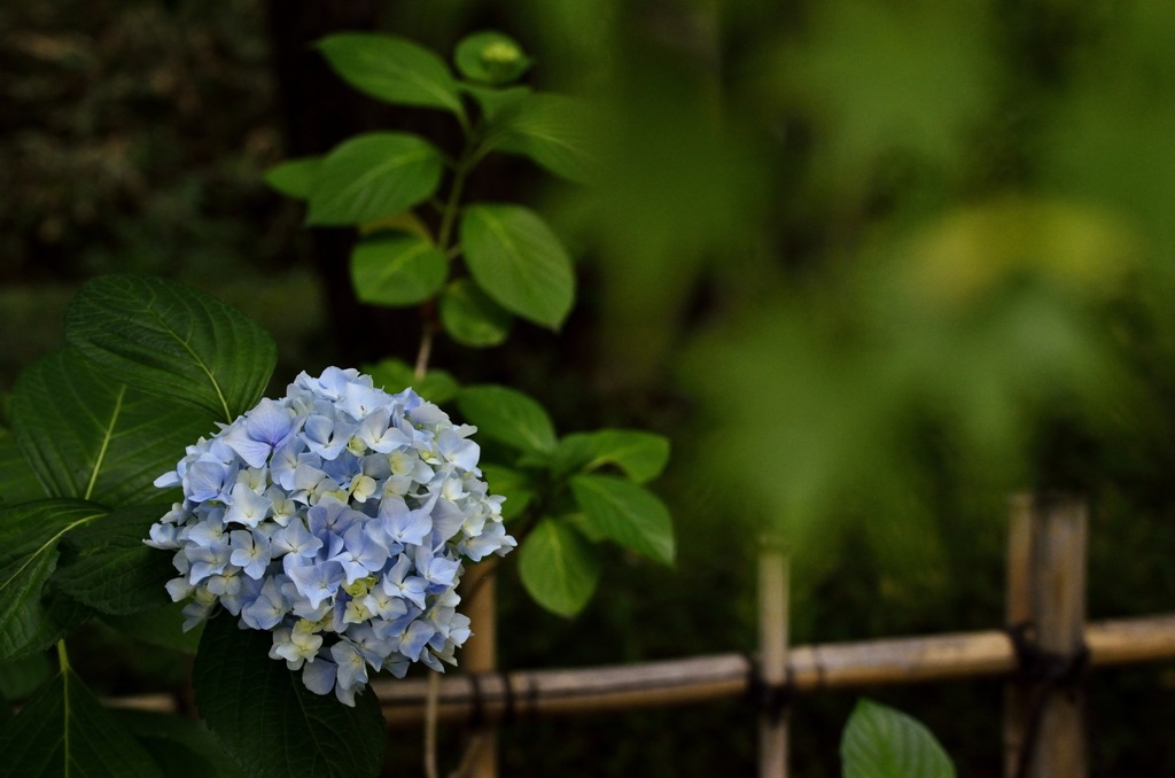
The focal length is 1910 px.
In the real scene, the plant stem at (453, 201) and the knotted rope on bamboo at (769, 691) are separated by 406 millimeters, point to point.
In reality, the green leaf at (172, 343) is 96 millimeters wide.
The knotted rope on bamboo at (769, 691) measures 34 millimeters across.
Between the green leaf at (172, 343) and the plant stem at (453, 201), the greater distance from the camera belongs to the plant stem.
